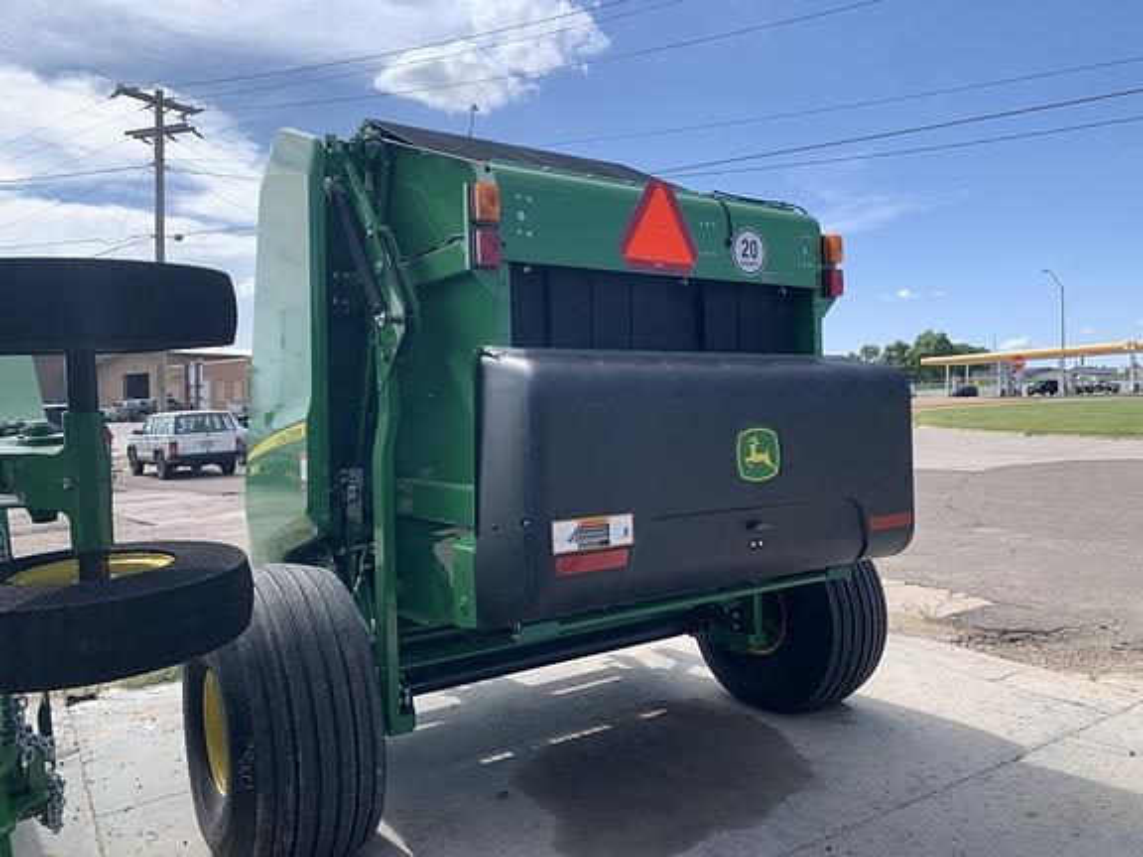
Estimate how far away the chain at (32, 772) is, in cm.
272.9
